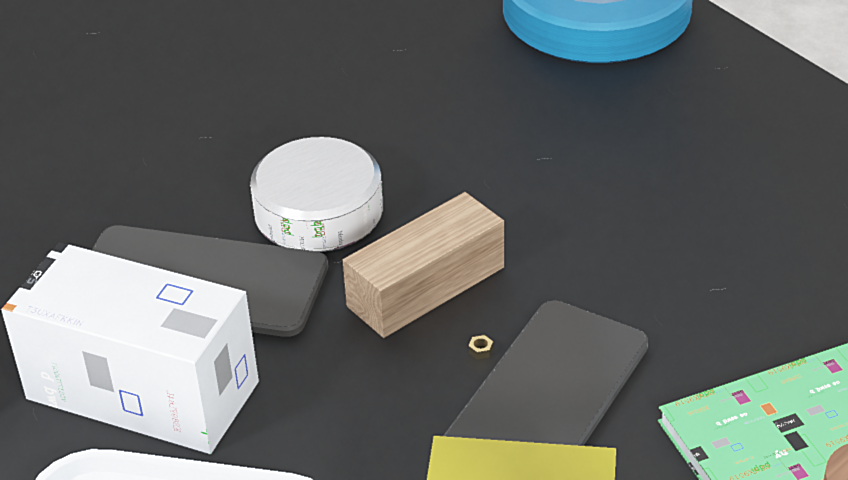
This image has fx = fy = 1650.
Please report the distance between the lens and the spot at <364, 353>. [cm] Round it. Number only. 100
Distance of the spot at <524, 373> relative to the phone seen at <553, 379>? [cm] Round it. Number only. 2
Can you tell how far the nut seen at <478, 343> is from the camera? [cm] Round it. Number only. 100
